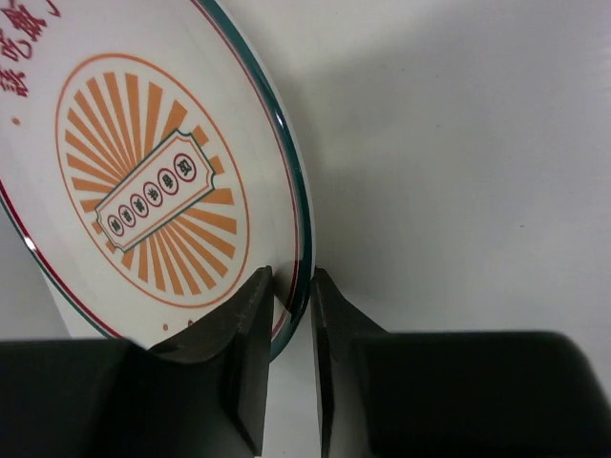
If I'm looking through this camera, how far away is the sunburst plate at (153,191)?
approximately 177 mm
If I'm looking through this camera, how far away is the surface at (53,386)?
approximately 31 mm
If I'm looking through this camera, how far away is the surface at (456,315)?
approximately 126 mm
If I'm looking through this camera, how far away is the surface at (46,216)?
approximately 234 mm
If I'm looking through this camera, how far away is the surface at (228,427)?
approximately 65 mm
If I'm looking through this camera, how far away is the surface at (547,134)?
approximately 97 mm
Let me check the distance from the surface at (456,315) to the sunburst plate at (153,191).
approximately 142 mm
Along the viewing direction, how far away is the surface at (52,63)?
approximately 176 mm
